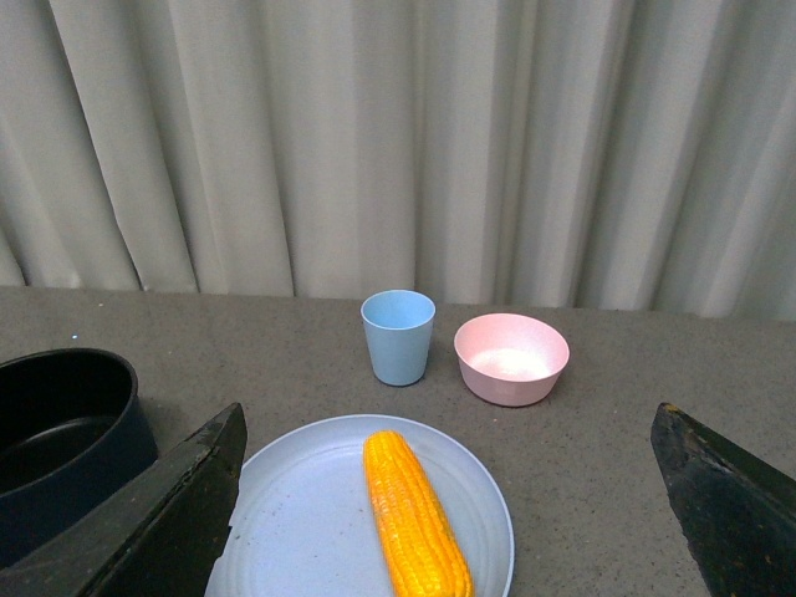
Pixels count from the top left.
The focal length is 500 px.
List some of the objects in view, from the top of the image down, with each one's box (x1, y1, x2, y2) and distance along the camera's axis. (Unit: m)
- gray curtain: [0, 0, 796, 320], 0.593 m
- blue cup: [361, 290, 435, 386], 0.563 m
- pink bowl: [454, 313, 570, 407], 0.574 m
- black pot: [0, 348, 158, 567], 0.487 m
- white plate: [205, 414, 514, 597], 0.391 m
- yellow corn cob: [363, 430, 474, 597], 0.316 m

